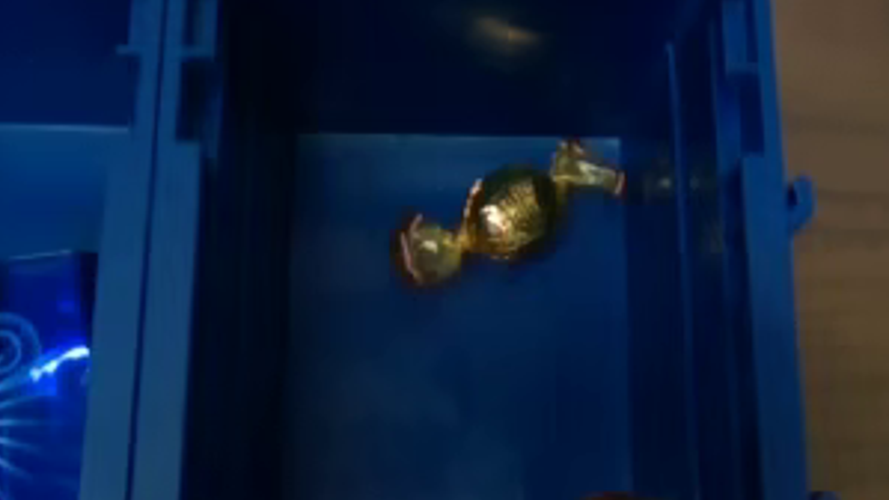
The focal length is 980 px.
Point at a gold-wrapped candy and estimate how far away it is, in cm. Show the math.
Pixel: (503, 227)
Opposite edges: (401, 275), (601, 164)
Span in pixels = sqrt((601 - 401)**2 + (275 - 164)**2) = 229 px
True span ~ 5.5 cm
Distance = focal length * true span / span in pixels = 980 * 5.5 / 229 = 23.5 cm
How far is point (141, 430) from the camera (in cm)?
13.8
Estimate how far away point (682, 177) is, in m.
0.188
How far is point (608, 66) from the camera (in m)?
0.206
